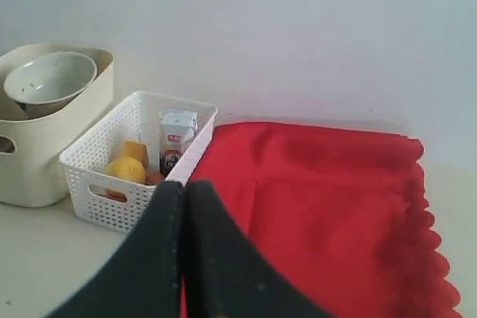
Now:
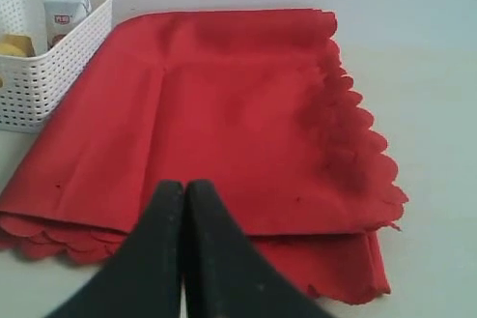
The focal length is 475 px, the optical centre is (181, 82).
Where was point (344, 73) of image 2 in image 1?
[427, 207]
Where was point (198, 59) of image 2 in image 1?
[288, 173]
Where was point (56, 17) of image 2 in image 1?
[169, 136]
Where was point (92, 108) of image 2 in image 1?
hidden
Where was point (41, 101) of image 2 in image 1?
hidden
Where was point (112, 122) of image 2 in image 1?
hidden
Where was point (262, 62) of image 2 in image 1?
[347, 182]
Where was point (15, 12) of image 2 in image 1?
[134, 116]
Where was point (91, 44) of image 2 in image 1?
[195, 158]
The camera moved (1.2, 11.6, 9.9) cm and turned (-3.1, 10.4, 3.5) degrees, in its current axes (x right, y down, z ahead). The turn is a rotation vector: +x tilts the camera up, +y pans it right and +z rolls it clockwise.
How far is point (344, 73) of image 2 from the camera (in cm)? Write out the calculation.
Match in image 1: (427, 207)
Lens distortion: small
Corrected for the turn = (427, 207) rotated by (3.1, -10.4, -3.5) degrees = (330, 160)
Disparity in y = 160 - 73 = 87 px
Pixels from centre = 160 - 82 = 78 px
Depth = (focal length * move down - pixels from centre * move ahead) / disparity = (475 * 11.6 - 78 * 9.9) / 87 = (5510 - 772.2) / 87 = 4737.8 / 87 = 54.5 cm
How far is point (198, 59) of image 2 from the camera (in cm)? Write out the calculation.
Match in image 1: (288, 173)
Lens distortion: small
Corrected for the turn = (288, 173) rotated by (3.1, -10.4, -3.5) degrees = (204, 141)
Disparity in y = 141 - 59 = 82 px
Pixels from centre = 141 - 82 = 59 px
Depth = (focal length * move down - pixels from centre * move ahead) / disparity = (475 * 11.6 - 59 * 9.9) / 82 = (5510 - 584.1) / 82 = 4925.9 / 82 = 60.1 cm
